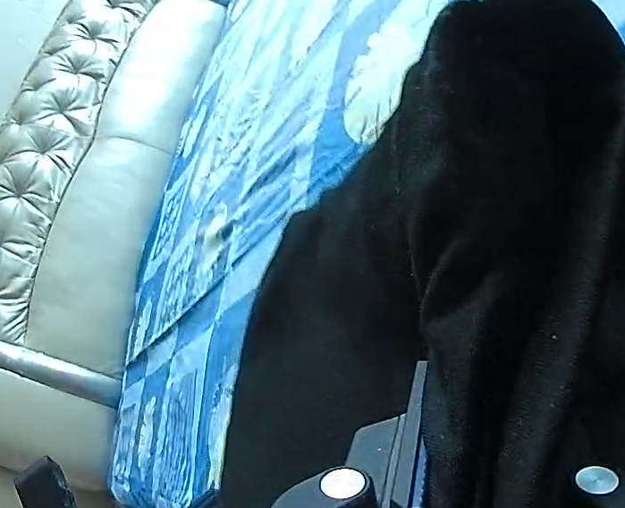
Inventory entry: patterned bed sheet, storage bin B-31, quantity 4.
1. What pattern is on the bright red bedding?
The bedding is blue and white, with a patchwork-like pattern.
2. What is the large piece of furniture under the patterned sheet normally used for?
Sleeping or resting.
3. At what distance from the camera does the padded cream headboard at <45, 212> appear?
Approximately 1.312 meters.
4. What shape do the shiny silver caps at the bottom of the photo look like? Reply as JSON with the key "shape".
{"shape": "oval"}
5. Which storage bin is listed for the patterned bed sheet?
The patterned bed sheet is listed in storage bin B-31.
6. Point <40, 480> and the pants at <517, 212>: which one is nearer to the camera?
The pants at <517, 212>.
